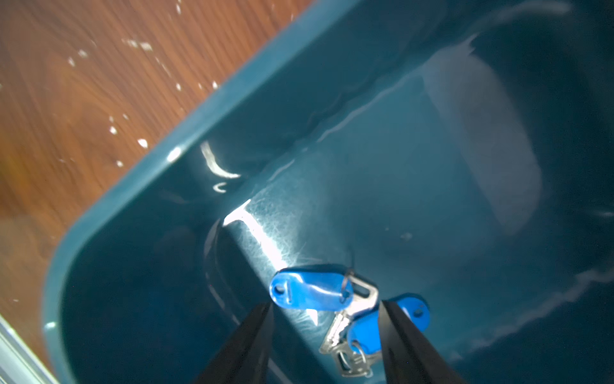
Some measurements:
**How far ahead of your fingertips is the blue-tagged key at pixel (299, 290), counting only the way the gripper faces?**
Around 25 millimeters

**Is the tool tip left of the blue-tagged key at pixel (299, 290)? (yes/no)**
No

